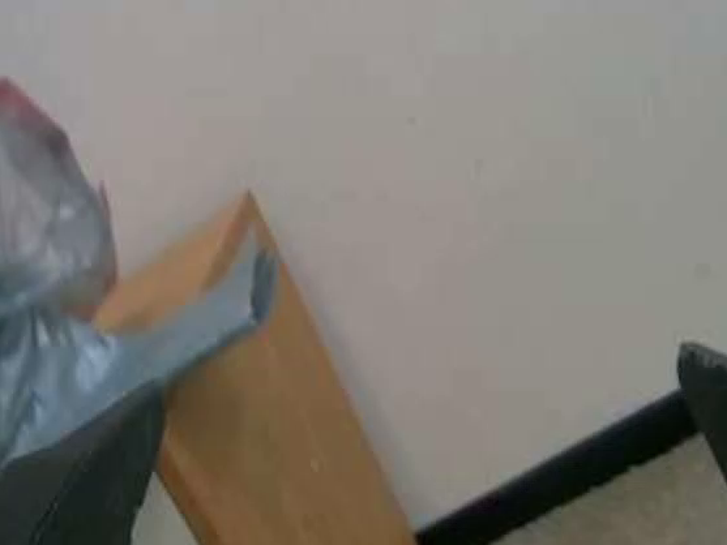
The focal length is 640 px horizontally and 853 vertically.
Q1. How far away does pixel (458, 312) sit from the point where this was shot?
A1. ~70.8cm

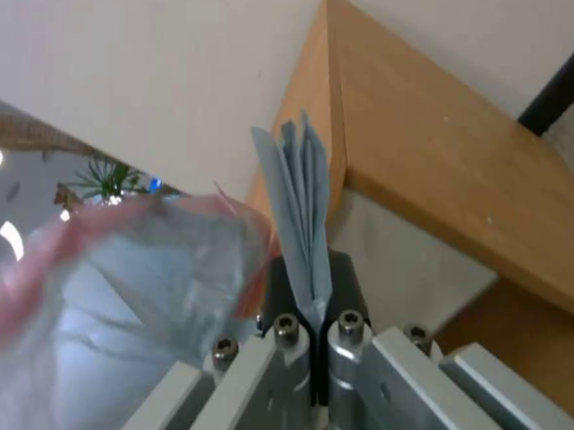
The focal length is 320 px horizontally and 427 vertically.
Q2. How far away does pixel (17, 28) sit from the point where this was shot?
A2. ~52.0cm

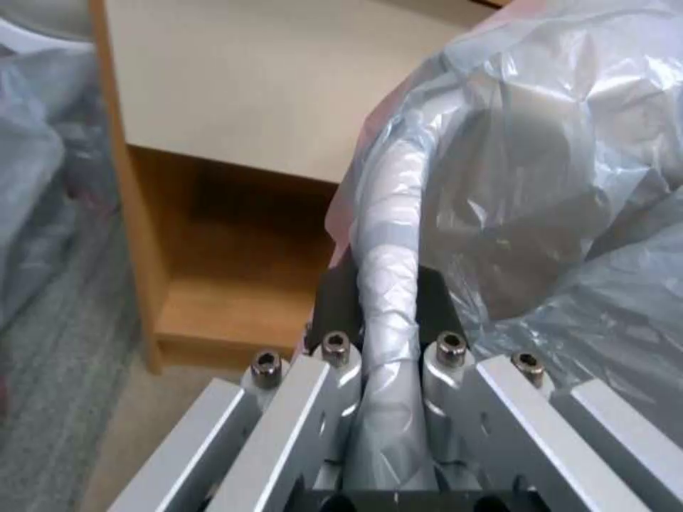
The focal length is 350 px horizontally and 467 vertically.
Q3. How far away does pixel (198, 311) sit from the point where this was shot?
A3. ~48.3cm

